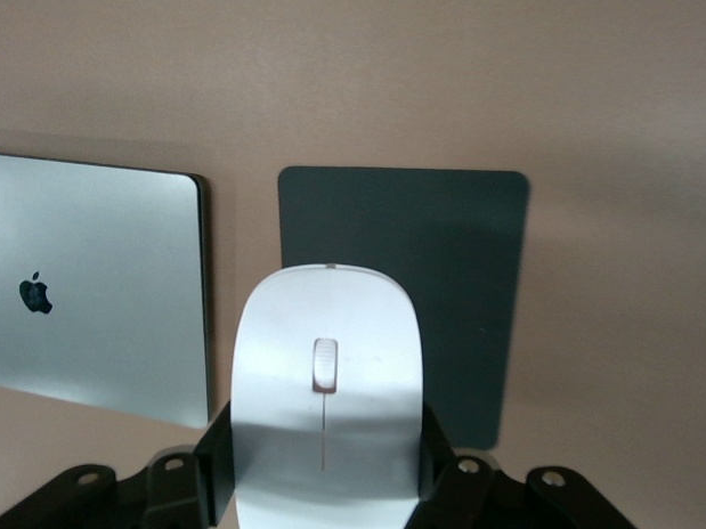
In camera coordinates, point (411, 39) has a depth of 262 mm.
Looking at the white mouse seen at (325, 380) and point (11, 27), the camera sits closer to the white mouse seen at (325, 380).
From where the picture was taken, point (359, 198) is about 294 mm away.
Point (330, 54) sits 273 mm from the camera.
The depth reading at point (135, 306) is 346 mm.
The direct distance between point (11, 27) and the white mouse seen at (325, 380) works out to 354 mm.
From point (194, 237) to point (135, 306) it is 83 mm.
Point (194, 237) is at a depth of 317 mm.
